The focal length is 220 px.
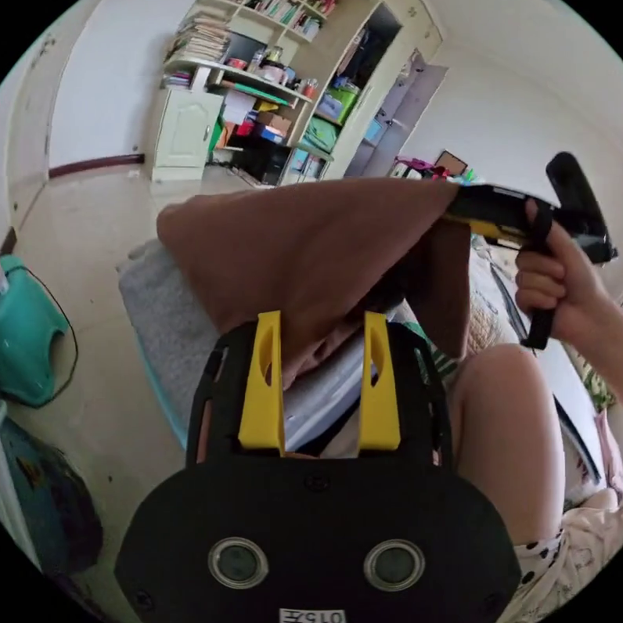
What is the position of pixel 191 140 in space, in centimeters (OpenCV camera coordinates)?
(-129.5, -179.0, 169.3)

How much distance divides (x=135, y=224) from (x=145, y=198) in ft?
1.610

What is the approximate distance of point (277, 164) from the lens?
2.310m

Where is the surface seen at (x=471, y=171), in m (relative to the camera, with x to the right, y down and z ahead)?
(2.049, -1.820, 2.010)

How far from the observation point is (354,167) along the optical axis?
318.2cm

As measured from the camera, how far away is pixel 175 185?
1858 mm

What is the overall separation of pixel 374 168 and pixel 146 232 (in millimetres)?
3337

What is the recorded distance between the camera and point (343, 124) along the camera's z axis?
7.405 feet

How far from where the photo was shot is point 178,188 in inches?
72.15

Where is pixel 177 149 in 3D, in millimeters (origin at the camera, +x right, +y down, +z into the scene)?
(-1441, -1688, 1684)

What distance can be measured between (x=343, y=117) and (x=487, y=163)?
77.76 inches

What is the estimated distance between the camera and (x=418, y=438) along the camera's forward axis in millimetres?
59

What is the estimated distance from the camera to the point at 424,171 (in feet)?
7.294

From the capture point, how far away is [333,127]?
2280 mm

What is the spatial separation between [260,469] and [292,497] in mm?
11

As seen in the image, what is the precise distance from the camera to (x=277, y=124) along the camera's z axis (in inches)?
78.83
